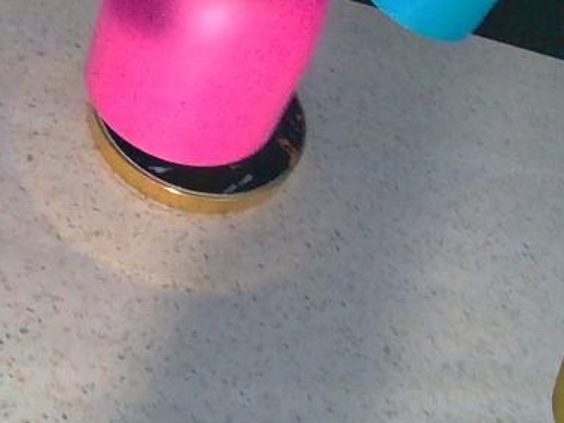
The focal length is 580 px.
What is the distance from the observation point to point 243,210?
1.287ft

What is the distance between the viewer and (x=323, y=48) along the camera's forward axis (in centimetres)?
51.2

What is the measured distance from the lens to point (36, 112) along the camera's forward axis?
0.373 metres

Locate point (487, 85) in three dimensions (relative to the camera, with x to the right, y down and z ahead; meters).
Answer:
(0.203, -0.125, 0.573)

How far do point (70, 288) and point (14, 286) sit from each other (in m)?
0.030

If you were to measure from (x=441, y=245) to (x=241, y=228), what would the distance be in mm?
158

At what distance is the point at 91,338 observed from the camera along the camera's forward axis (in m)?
0.317

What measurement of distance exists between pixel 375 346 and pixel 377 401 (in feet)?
0.112

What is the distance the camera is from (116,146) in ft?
1.180

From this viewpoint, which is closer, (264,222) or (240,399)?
(240,399)

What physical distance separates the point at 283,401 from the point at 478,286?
7.15 inches

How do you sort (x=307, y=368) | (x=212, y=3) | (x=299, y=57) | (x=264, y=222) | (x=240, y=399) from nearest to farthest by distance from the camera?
(x=212, y=3)
(x=299, y=57)
(x=240, y=399)
(x=307, y=368)
(x=264, y=222)

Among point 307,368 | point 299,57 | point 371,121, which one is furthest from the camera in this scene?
point 371,121

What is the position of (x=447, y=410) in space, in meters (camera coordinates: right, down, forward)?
(0.103, 0.124, 0.378)

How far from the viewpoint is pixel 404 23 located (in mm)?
319

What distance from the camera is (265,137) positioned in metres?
0.233

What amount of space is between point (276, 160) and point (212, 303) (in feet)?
0.357

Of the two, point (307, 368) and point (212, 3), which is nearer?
point (212, 3)

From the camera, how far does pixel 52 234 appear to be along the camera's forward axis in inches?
13.27

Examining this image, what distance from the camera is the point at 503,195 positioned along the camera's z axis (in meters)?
0.498

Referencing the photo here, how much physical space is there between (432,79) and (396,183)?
0.144m

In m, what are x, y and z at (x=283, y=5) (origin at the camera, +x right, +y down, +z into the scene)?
(0.000, -0.066, 0.182)

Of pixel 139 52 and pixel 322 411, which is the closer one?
pixel 139 52
